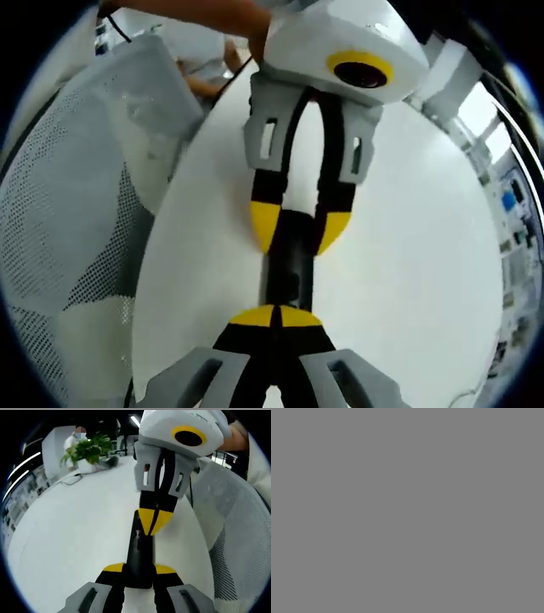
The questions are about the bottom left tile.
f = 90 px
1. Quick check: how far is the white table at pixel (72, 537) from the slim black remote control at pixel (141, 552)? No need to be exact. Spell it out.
fifteen centimetres
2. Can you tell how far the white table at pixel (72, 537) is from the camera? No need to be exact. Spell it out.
sixteen centimetres
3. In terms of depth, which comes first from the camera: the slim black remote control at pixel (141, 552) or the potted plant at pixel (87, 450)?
the slim black remote control
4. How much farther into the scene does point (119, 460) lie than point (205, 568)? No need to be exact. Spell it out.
seventy-four centimetres
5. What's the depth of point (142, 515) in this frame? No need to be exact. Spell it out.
twelve centimetres
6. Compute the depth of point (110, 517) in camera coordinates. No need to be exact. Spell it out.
twenty centimetres
